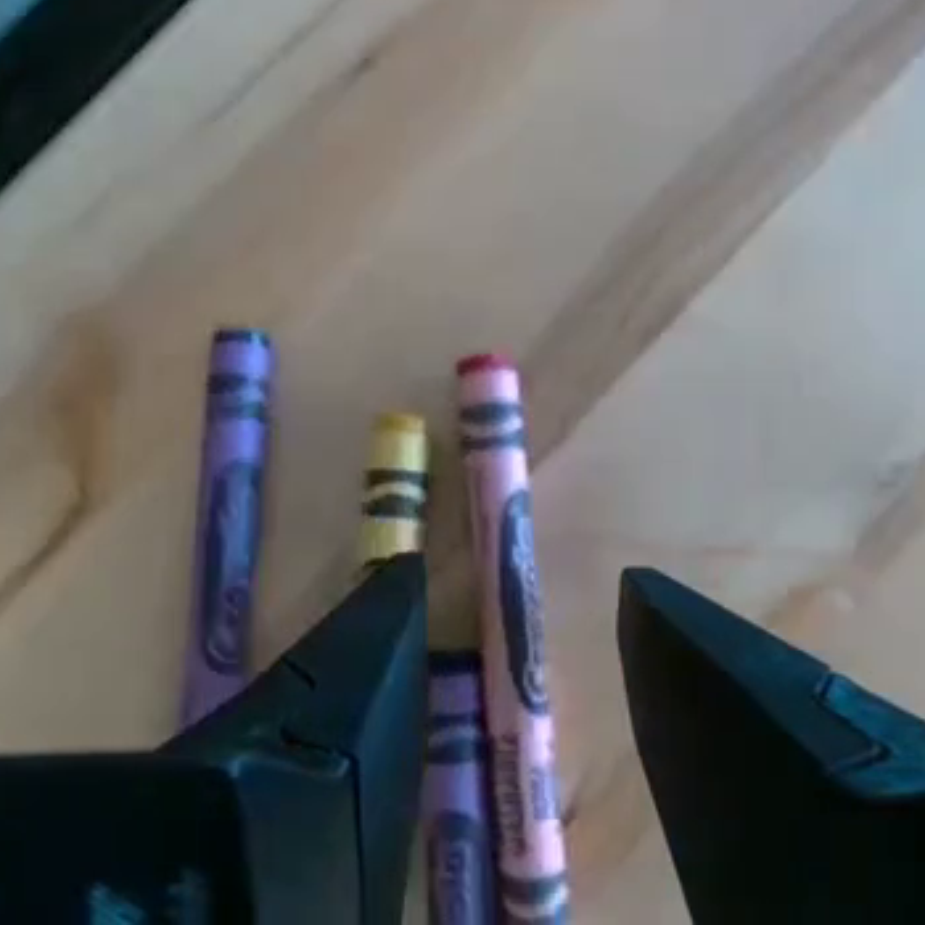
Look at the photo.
**Does the yellow crayon seen at [392, 500] need to move down or up in the image so that it reaches the purple crayon seen at [241, 358]?
A) down
B) up**
B) up

**Direction check: does moving the yellow crayon seen at [392, 500] to the purple crayon seen at [241, 358] mean going left or right in the image?
A) right
B) left**
B) left

**If the gripper travels 4 cm the way it's pointing, do its fingertips stop short of the point level with the purple crayon seen at [241, 358]?
A) No
B) Yes**
A) No

